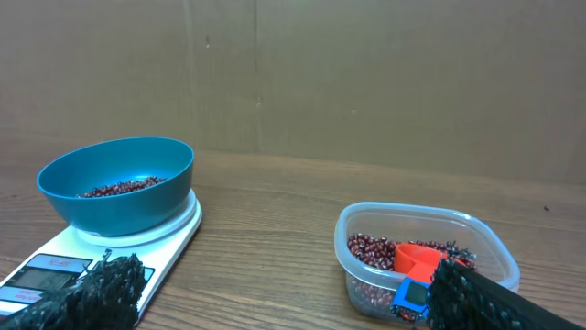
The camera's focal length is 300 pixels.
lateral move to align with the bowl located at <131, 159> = Left by 9.2 in
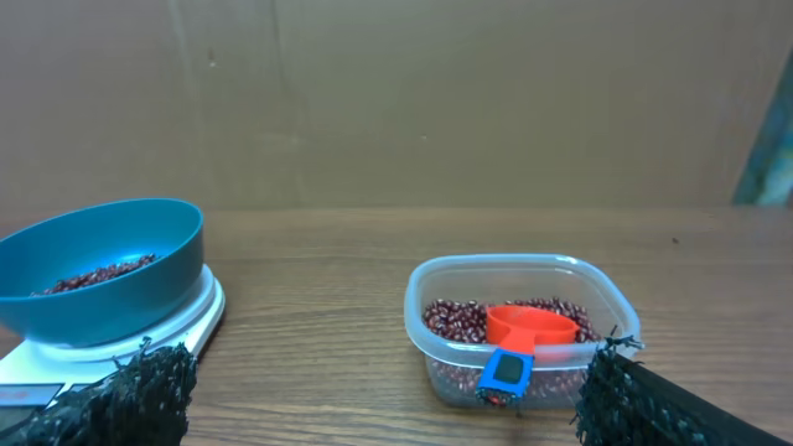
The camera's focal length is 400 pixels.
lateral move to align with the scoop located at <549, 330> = Right by 4.3 in
